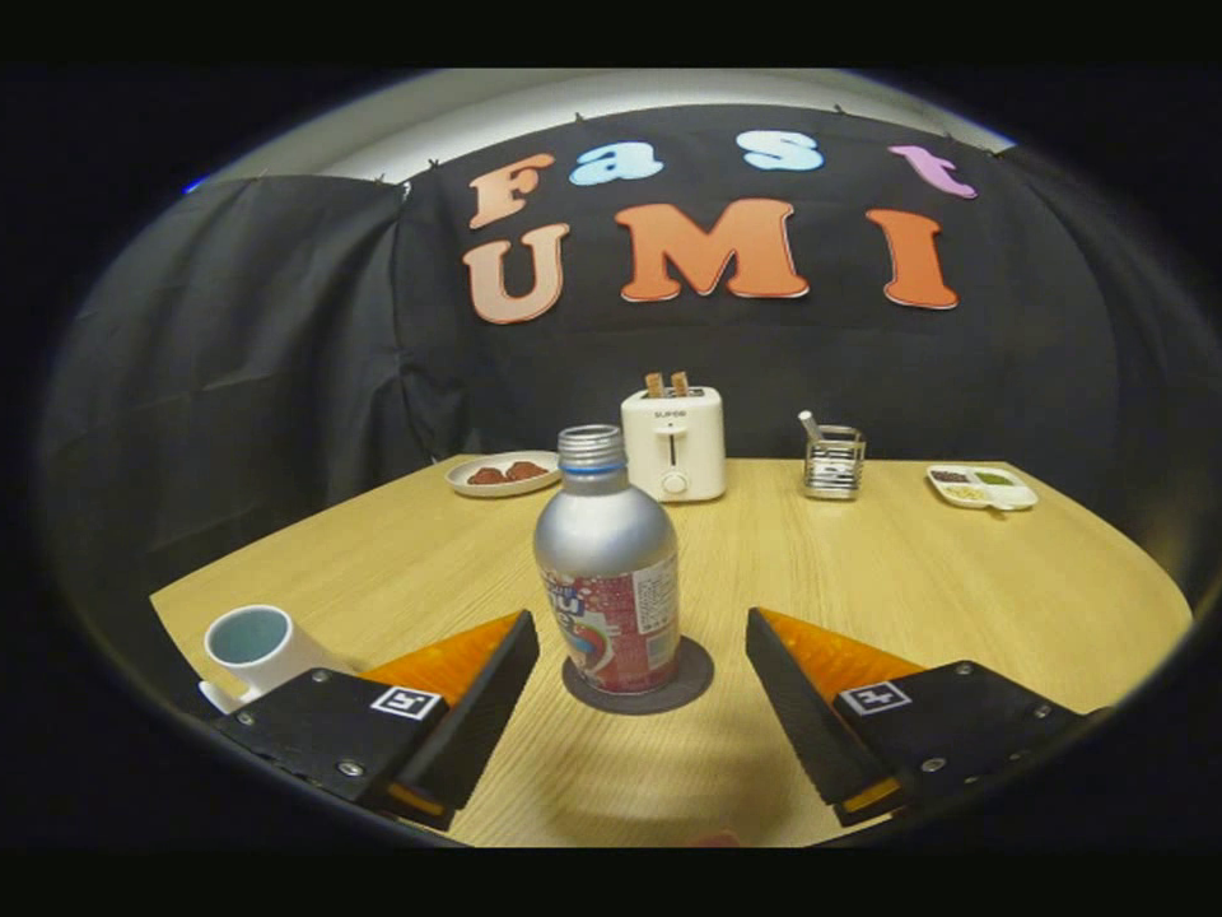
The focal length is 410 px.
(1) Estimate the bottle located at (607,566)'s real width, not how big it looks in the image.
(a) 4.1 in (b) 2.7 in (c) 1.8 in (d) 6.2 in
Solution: b
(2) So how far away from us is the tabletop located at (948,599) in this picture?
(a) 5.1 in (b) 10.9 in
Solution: b
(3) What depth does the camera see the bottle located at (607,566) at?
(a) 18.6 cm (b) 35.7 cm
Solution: a
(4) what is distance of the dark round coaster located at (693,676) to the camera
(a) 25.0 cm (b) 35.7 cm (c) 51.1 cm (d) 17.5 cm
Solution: a
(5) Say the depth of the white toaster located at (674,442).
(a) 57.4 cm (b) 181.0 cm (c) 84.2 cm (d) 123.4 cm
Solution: a
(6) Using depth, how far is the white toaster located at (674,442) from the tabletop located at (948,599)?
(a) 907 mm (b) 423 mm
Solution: b
